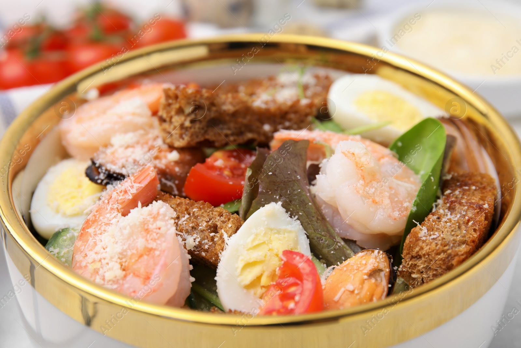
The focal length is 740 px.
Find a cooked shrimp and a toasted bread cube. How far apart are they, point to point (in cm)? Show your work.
Cooked shrimp: pixel (361, 188), depth ≈ 18.7 cm
Toasted bread cube: pixel (450, 228), depth ≈ 18.4 cm
Gap in the image plane ≈ 2.4 cm
Depth gap = 18.7 − 18.4 = 0.3 cm
Distance = √(gap in the image plane² + depth gap²) = √(2.4² + 0.3²) = 2.4 cm
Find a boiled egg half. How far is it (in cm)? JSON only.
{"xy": [376, 106], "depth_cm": 24.2}
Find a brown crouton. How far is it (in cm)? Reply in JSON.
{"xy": [240, 110], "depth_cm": 21.7}
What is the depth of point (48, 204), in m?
0.20
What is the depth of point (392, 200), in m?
0.19
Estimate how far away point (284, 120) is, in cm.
22.4
